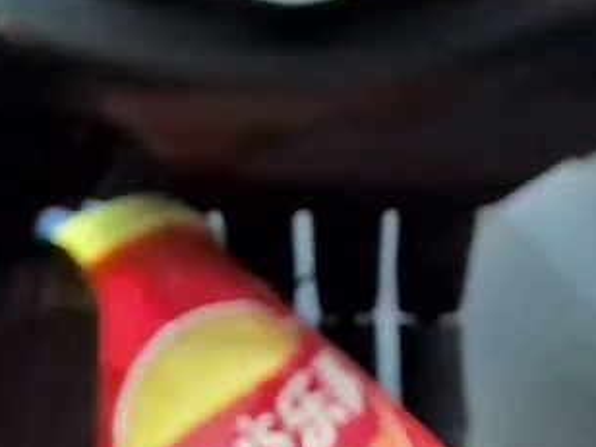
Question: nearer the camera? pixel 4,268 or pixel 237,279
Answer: Pixel 4,268.

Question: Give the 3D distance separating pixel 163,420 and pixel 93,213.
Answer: 31 millimeters.

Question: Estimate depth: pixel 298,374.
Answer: 82 millimeters.

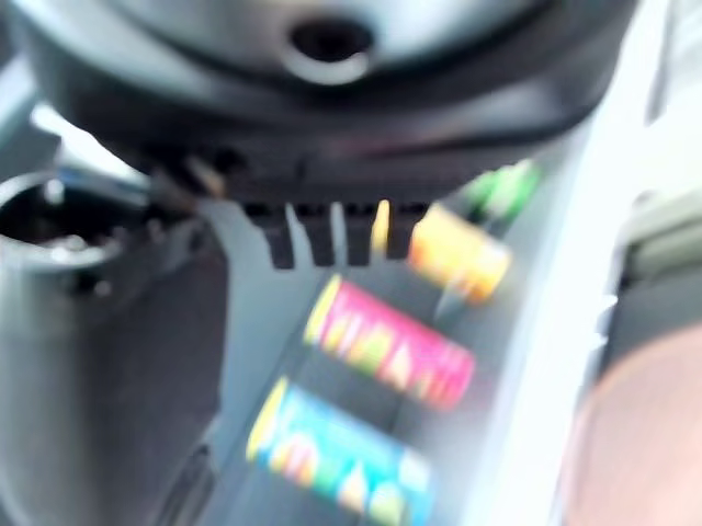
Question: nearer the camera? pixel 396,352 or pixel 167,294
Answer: Pixel 167,294.

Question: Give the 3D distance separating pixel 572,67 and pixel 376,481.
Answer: 354 millimeters.

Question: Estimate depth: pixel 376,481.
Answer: 317 millimeters.

